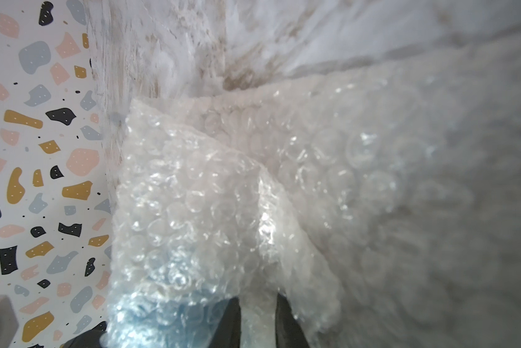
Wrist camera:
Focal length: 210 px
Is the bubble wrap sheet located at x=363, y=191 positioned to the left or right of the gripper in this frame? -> The answer is right.
